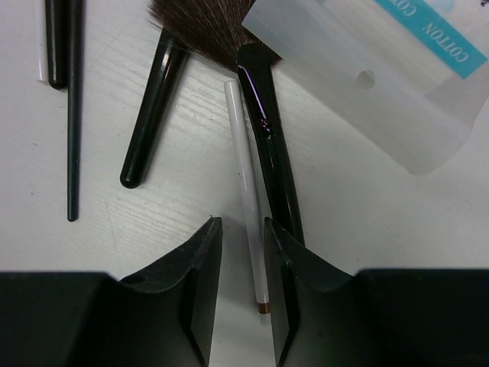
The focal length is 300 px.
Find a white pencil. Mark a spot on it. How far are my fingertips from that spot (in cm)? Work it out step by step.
Where the fingertips would meet: pixel (241, 224), depth ≈ 14.9 cm
White pencil: pixel (244, 176), depth ≈ 15.1 cm
Forward = object depth - fingertip depth = 15.1 - 14.9 = 0.2 cm
Right of the fingertips ≈ 0.1 cm
Down from the fingertips ≈ -2.4 cm
Total distance = √(forward² + right² + down²) = √(0.2² + 0.1² + (-2.4)²) = 2.4 cm
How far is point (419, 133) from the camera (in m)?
0.137
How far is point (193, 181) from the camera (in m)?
0.155
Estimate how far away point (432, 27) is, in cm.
11.5
